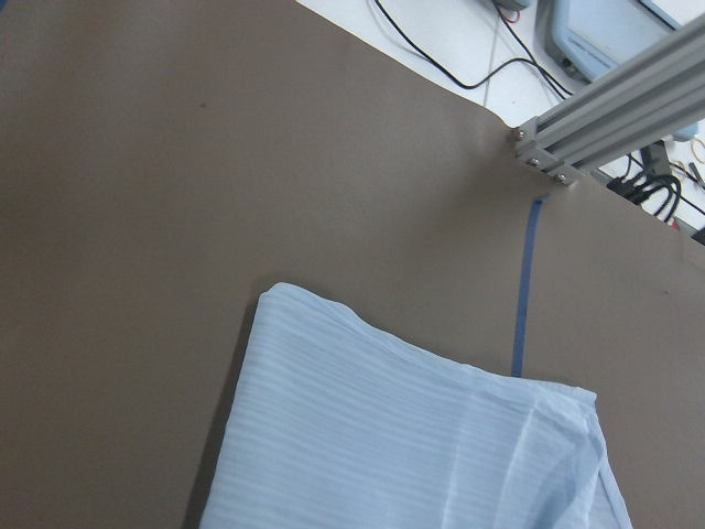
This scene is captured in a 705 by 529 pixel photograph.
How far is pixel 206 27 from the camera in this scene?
337 mm

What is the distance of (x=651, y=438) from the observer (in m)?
0.444

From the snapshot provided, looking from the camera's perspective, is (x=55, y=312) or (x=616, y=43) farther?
(x=616, y=43)

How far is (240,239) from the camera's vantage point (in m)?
0.313

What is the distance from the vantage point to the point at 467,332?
37.7 centimetres

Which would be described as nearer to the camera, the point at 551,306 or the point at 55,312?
the point at 55,312

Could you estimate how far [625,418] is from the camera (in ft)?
1.426

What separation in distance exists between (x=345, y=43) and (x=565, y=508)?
1.266 feet

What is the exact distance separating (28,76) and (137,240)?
0.349 feet

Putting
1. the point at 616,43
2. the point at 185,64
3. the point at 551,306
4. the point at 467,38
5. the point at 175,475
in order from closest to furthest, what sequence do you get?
the point at 175,475, the point at 185,64, the point at 551,306, the point at 467,38, the point at 616,43

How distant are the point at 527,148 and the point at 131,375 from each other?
351mm

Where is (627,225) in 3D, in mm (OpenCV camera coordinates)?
(270, -42, 504)

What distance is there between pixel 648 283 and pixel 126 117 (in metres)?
0.474

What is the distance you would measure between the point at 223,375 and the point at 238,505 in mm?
69

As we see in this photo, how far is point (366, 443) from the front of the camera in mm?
318

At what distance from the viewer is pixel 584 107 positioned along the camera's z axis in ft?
1.263

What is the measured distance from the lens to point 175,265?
29.1 cm

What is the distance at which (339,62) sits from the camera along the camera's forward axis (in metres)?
0.383

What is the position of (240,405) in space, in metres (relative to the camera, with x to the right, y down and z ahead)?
(-0.063, 0.077, 0.288)

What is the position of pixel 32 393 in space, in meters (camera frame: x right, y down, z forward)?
(-0.153, 0.061, 0.244)

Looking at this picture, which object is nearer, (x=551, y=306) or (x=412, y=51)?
(x=551, y=306)

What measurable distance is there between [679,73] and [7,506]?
1.475ft

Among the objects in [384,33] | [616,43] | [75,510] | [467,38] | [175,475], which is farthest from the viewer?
[616,43]
